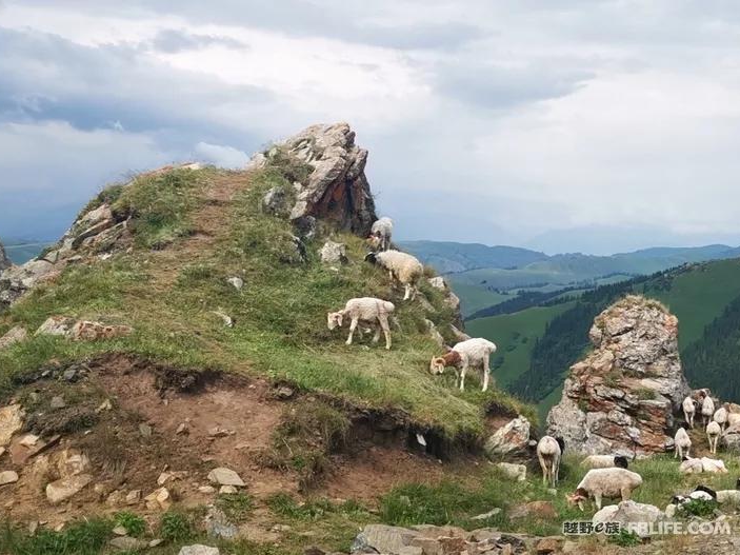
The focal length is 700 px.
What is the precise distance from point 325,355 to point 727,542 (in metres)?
12.9

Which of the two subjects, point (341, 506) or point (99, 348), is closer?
point (341, 506)

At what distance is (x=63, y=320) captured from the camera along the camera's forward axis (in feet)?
63.4

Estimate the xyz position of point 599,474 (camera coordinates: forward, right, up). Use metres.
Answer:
(16.92, 5.53, -4.74)

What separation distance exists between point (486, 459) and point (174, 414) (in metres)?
8.58

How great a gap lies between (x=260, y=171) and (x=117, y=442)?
23651 millimetres

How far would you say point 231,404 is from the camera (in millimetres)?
16831

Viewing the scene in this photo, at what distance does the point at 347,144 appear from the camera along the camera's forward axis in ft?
130

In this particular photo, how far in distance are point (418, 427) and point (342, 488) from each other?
324cm

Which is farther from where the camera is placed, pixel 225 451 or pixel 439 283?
pixel 439 283

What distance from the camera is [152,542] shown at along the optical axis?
477 inches

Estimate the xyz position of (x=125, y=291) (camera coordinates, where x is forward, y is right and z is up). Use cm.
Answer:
(2227, -775, -43)

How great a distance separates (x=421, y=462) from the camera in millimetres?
17515

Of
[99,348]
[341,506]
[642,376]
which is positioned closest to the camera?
[341,506]

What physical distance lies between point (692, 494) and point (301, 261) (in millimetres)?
17452

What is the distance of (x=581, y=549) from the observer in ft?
36.9

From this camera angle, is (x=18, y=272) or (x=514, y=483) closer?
(x=514, y=483)

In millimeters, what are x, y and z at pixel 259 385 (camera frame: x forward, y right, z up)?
(17533, -2761, -2707)

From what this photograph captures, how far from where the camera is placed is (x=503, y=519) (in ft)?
47.1

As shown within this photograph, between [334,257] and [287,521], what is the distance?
56.8 ft

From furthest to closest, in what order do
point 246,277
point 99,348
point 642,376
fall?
point 642,376, point 246,277, point 99,348

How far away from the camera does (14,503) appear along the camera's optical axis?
13.3m

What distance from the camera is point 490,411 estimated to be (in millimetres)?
21185
